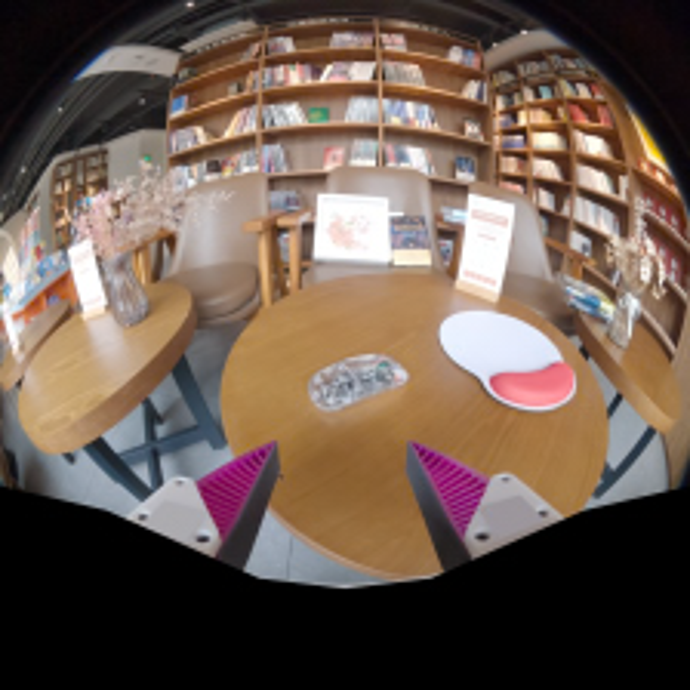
Query: How far apart, point to point, are point (398, 180) and point (355, 488) (millimetres)? Tell me briefly.
Result: Around 1177 mm.
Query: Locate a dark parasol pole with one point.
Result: This image doesn't seem to have a dark parasol pole in it.
Query: Can you tell how far the round wooden table seen at (371, 463) is from the camera (millimetres)? Tell me briefly.
Result: About 229 mm from the camera.
Query: Does the photo show a small mouse?
Result: yes
Query: What's the distance from my viewpoint to point (257, 395) (millimetres)? Tell me briefly.
Result: Maybe 299 mm.
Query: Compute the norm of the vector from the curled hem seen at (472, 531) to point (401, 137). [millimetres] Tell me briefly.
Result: I can't see the curled hem here.
Query: If I'm looking through this camera, how far away is the white mat (millimetres)? Tell me briefly.
Result: The white mat sits about 377 mm away.
Query: Where in the image do you see any table stand display cards, and how far from the camera (in millimetres)?
Result: (355, 226), 1001 mm
